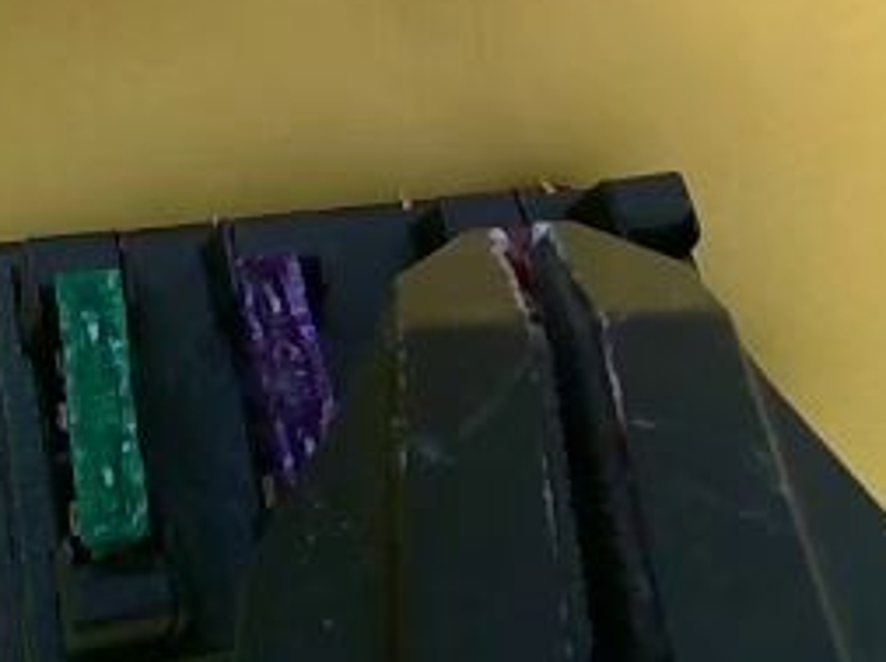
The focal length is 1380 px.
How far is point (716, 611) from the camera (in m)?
0.06
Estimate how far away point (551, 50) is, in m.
0.13
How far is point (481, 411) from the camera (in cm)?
6.9
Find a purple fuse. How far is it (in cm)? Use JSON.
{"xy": [288, 380], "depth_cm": 11.3}
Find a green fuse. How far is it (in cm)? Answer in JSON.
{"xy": [96, 320], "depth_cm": 11.1}
